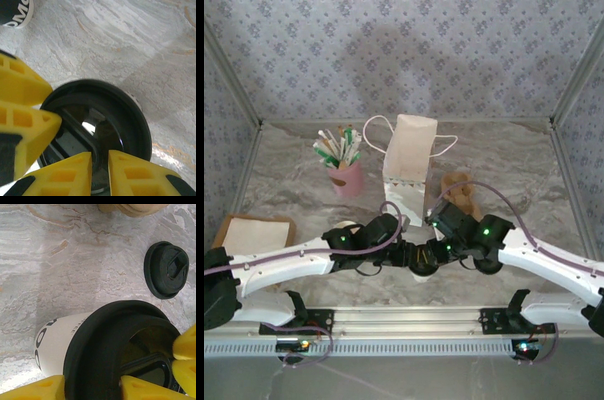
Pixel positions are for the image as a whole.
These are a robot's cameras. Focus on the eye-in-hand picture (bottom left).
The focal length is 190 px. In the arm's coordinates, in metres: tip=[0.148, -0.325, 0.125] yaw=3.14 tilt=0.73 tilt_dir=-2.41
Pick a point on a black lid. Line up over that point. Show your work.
Black lid: at (96, 358)
Where the gripper would land: (91, 385)
Offset right in the image ≈ 0.001 m
Offset up in the image ≈ 0.014 m
Image right, in the arm's axes = (cos(yaw), sin(yaw)) = (cos(3.14), sin(3.14)) = (-1.000, 0.002)
Image up, in the arm's axes = (-sin(yaw), cos(yaw)) = (-0.002, -1.000)
Move = offset right · image right + offset up · image up = 0.001 · (-1.000, 0.002) + 0.014 · (-0.002, -1.000) = (-0.001, -0.014) m
Target = tip + move = (0.148, -0.325) + (-0.001, -0.014) = (0.147, -0.339) m
Distance to move = √((-0.001)² + (-0.014)²) = 0.014 m
Lined up before the move (within 0.02 m)? 0.014 < 0.02, so yes
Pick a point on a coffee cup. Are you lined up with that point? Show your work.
Coffee cup: at (53, 344)
Where the gripper would land: (91, 385)
Offset right in the image ≈ 0.003 m
Offset up in the image ≈ 0.014 m
Image right, in the arm's axes = (cos(yaw), sin(yaw)) = (cos(3.14), sin(3.14)) = (-1.000, 0.002)
Image up, in the arm's axes = (-sin(yaw), cos(yaw)) = (-0.002, -1.000)
Move = offset right · image right + offset up · image up = 0.003 · (-1.000, 0.002) + 0.014 · (-0.002, -1.000) = (-0.003, -0.014) m
Target = tip + move = (0.148, -0.325) + (-0.003, -0.014) = (0.145, -0.339) m
Distance to move = √((-0.003)² + (-0.014)²) = 0.014 m
Lined up (within 0.02 m)? 0.014 < 0.02, so yes
